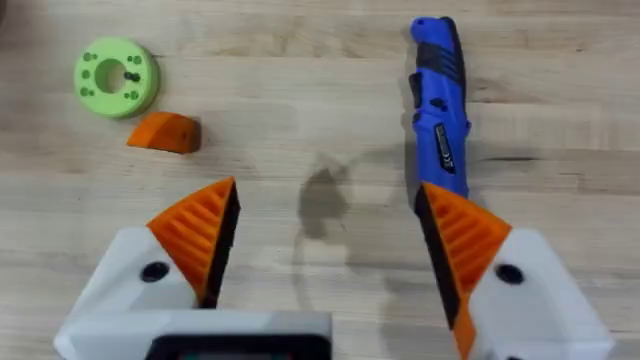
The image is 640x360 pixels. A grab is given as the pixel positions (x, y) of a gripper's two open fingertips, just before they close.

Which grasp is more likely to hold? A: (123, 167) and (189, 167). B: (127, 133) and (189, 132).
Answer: B

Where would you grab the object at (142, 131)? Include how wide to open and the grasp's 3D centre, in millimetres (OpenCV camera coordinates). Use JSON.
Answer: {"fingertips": [[131, 107], [175, 168]], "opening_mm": 75, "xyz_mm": [-166, -35, 354]}

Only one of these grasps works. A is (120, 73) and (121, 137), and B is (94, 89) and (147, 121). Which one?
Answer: A

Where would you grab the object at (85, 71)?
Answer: [[103, 124], [120, 81]]

